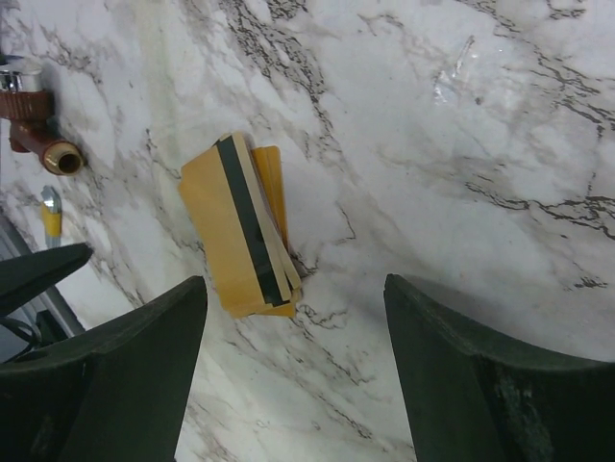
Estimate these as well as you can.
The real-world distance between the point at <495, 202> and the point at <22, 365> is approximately 5.3 inches.
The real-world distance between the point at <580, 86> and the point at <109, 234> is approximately 11.9 inches.
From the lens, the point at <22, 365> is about 2.6 inches away.
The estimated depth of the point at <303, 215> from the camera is 7.0 inches.
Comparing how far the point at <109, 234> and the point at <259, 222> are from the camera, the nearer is the point at <259, 222>.
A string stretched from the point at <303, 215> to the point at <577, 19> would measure 4.7 inches.
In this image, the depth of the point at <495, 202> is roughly 5.0 inches.
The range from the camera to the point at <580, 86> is 4.3 inches.
